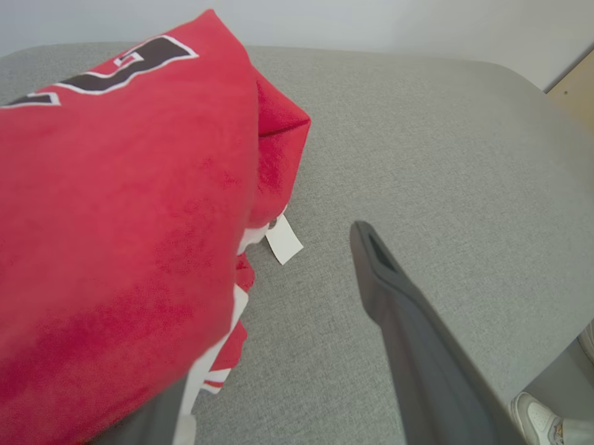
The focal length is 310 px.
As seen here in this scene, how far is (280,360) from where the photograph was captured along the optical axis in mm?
184

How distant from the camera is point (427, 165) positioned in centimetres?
33.2

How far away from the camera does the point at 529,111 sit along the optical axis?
50.9 centimetres

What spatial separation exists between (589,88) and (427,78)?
2.679ft

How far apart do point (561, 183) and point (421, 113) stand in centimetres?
21.1

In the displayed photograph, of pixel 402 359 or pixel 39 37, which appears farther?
pixel 39 37

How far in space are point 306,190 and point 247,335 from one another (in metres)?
0.129

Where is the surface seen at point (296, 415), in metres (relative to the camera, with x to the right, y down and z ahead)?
(0.000, 0.108, 0.171)

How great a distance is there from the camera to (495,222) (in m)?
0.322

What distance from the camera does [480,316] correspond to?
255mm

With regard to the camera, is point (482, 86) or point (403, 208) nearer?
point (403, 208)

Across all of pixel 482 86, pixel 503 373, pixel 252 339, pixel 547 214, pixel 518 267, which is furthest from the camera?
pixel 482 86

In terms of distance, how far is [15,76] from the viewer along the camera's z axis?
0.650 ft

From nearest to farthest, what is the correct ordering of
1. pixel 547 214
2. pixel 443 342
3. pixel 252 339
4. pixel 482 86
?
pixel 443 342 < pixel 252 339 < pixel 547 214 < pixel 482 86

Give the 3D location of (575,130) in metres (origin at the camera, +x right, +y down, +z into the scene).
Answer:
(0.476, -0.159, 0.541)

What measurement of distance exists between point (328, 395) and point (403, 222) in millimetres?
159

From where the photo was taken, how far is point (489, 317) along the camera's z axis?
25.7cm

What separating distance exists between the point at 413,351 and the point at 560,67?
3.734 feet

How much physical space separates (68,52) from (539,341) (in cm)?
44.5

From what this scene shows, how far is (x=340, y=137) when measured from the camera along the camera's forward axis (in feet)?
1.026

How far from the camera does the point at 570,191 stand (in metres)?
0.413

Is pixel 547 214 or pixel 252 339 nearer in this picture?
pixel 252 339

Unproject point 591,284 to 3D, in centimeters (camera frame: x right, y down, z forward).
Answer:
(31.6, 6.7, 33.9)
